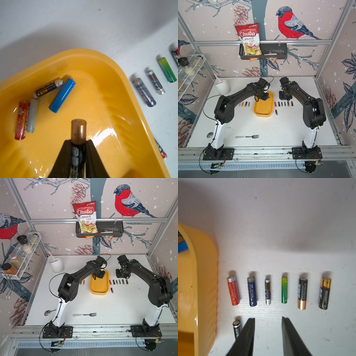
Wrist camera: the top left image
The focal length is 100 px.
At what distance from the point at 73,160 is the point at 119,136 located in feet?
0.365

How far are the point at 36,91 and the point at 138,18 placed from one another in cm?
19.2

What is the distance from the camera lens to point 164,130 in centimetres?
19.4

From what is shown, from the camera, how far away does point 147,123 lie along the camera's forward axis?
0.185 metres

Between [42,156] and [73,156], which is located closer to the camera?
[73,156]

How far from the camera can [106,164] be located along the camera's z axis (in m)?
0.168

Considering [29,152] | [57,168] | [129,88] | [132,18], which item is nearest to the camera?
[57,168]

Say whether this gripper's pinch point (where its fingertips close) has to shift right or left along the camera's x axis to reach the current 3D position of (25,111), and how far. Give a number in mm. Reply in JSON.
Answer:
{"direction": "left", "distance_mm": 75}

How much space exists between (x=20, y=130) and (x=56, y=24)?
14.7 cm

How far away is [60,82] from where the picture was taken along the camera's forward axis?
0.440ft

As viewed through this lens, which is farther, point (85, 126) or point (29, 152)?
point (29, 152)

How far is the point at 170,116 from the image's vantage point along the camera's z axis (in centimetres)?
19.5

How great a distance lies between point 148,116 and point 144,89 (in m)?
0.049

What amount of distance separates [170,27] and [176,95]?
0.366ft

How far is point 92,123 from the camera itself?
0.159m

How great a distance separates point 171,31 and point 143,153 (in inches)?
7.53

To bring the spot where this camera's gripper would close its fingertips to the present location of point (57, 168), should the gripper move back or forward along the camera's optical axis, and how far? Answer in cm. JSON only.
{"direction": "back", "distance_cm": 3.4}

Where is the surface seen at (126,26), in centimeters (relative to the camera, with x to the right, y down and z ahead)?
(5.9, -9.5, 16.6)

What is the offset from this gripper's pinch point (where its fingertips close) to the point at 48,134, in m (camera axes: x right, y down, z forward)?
(-0.050, 0.014, 0.048)

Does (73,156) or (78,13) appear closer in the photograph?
(73,156)

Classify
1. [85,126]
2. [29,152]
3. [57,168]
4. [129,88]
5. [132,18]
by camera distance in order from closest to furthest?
[57,168] → [85,126] → [129,88] → [29,152] → [132,18]

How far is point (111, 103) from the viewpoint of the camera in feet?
0.502

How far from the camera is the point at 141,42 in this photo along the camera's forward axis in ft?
0.571

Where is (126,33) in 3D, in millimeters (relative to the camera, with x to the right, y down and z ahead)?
(60, -85, 167)

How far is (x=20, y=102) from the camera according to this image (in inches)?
4.94

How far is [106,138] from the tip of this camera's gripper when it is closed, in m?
0.084

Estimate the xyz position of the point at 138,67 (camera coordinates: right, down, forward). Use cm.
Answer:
(8.1, -3.3, 17.5)
